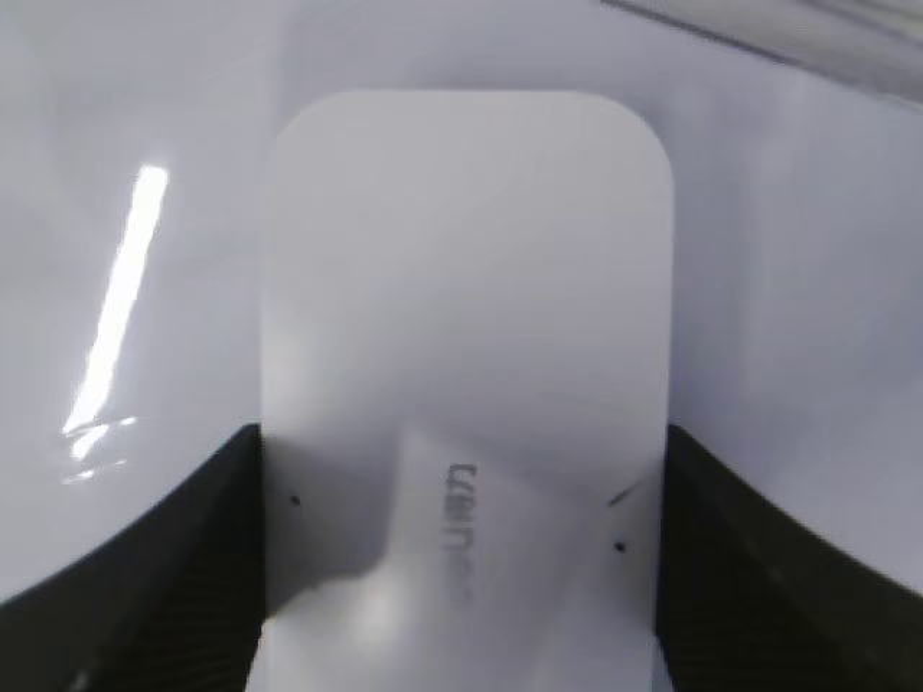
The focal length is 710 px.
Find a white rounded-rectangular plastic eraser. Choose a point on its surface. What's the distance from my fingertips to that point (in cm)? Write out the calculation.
Where the fingertips would meet: at (458, 468), depth: about 12.1 cm
White rounded-rectangular plastic eraser: at (469, 263), depth: about 10.3 cm
Ahead = object depth - fingertip depth = 10.3 - 12.1 = -1.8 cm
Right of the fingertips: about 0.2 cm
Down from the fingertips: about -3.4 cm
Total distance = sqrt(ahead^2 + right^2 + down^2) = sqrt((-1.8)^2 + 0.2^2 + (-3.4)^2) = 3.9 cm
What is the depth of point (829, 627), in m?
0.065
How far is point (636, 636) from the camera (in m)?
0.107
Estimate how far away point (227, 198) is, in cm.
14.0
